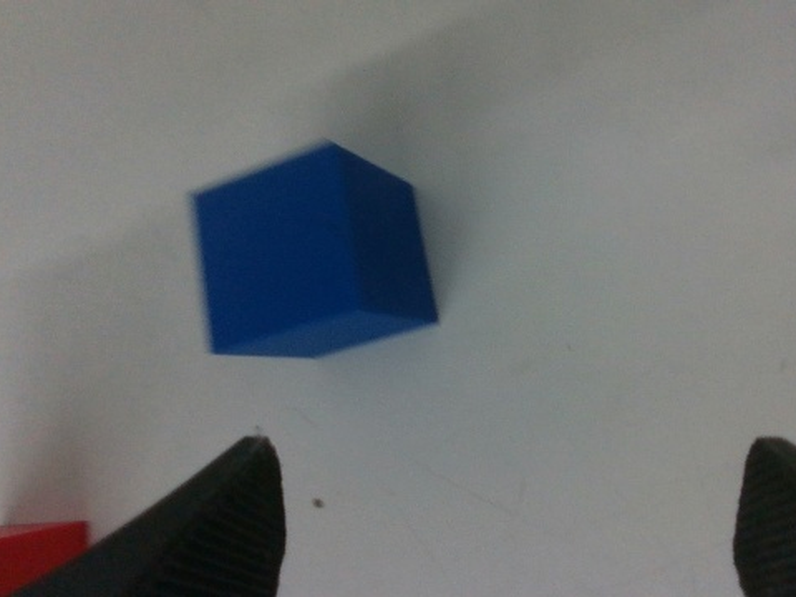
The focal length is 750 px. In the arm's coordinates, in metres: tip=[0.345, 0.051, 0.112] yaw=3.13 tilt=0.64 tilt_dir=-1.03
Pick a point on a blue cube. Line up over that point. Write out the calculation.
Blue cube: pixel (309, 232)
Spot straight below the gripper: (623, 478)
Offset right in the image ≈ -0.074 m
Offset up in the image ≈ 0.067 m
Image right, in the arm's axes = (cos(yaw), sin(yaw)) = (cos(3.13), sin(3.13)) = (-1.000, 0.012)
Image up, in the arm's axes = (-sin(yaw), cos(yaw)) = (-0.012, -1.000)
Move = offset right × image right + offset up × image up = -0.074 × (-1.000, 0.012) + 0.067 × (-0.012, -1.000) = (0.073, -0.068) m
Goal = tip + move = (0.345, 0.051) + (0.073, -0.068) = (0.418, -0.017) m
Length of the move = √(0.073² + (-0.068)²) = 0.100 m
Lined up before moving (within 0.02 m)? 0.100 ≥ 0.02, so no
